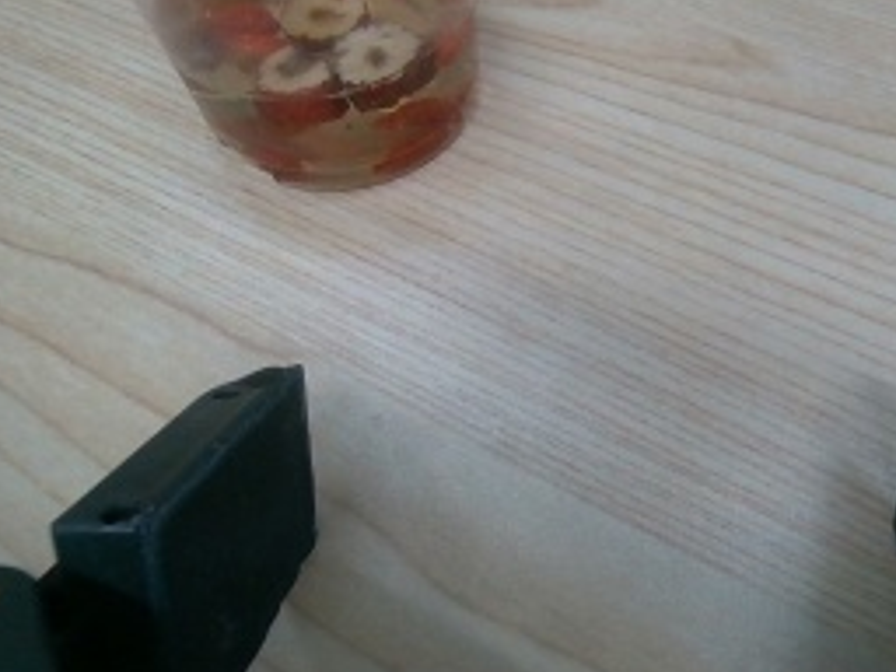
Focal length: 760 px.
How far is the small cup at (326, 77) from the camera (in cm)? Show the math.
Real size ≈ 4.5 cm
Edges: (180, 77), (474, 77)
Size in the image = 474 − 180 = 294 px
Distance from the camera = focal length × real size / size in the image = 760 × 4.5 / 294 = 11.6 cm
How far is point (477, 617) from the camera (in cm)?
9.7
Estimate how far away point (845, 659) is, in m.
0.094
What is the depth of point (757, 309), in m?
0.118
